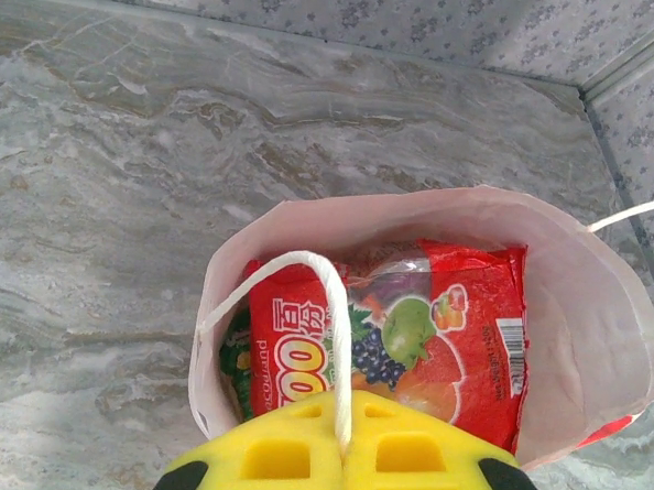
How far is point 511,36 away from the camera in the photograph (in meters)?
0.69

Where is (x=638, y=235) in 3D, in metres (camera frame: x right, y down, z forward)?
(0.542, -0.017, 0.737)

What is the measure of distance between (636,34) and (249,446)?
0.95m

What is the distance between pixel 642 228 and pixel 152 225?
797mm

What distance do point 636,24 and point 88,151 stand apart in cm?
85.2

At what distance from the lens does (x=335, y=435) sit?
69 mm

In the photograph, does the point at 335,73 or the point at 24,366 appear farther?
the point at 335,73

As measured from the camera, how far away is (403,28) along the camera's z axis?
637mm

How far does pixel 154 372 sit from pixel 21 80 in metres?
0.32

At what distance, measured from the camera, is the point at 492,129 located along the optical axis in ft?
2.22

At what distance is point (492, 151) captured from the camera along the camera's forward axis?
2.158 ft

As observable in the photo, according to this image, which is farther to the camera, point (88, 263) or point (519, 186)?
point (519, 186)

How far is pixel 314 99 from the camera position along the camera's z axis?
563 millimetres

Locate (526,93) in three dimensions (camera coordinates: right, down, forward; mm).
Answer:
(348, -265, 747)

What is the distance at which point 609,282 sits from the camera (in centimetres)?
23.3

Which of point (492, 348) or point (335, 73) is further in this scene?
point (335, 73)

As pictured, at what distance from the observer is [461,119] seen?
65.7 centimetres

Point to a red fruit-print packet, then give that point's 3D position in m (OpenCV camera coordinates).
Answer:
(449,339), at (0.068, 0.053, 0.238)
